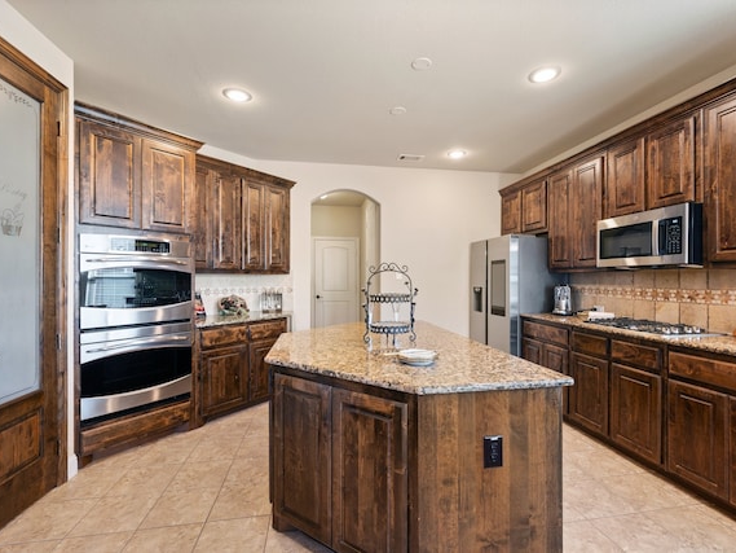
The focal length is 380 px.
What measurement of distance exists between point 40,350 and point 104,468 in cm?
96

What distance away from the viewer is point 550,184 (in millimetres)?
3886

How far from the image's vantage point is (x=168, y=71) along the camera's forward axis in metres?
2.55

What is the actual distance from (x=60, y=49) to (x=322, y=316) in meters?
5.30

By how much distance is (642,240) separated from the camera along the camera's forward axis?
2.78 m

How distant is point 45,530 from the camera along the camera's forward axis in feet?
6.45

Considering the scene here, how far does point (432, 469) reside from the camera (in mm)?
1418

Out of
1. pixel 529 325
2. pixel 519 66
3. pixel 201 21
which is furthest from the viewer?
pixel 529 325

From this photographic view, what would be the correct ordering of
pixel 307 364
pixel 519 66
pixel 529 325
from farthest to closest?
1. pixel 529 325
2. pixel 519 66
3. pixel 307 364

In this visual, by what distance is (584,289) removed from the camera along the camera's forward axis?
388 cm

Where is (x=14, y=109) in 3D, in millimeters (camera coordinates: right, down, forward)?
(-1852, -877, 2024)

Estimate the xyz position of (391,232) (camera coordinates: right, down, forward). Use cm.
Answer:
(30, -55, 471)

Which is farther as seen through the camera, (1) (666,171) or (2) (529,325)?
(2) (529,325)

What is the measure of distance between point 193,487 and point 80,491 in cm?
65

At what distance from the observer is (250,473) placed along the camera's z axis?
2534mm

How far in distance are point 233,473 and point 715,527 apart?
2765mm

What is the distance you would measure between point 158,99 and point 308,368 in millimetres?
2585

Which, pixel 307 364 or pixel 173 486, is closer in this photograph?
pixel 307 364

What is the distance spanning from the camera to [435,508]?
55.8 inches

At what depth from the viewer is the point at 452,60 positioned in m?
2.35

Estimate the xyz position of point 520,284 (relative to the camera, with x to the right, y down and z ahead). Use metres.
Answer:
(1.55, 0.08, 3.80)

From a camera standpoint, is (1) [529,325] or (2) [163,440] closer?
(2) [163,440]

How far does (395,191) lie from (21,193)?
351cm
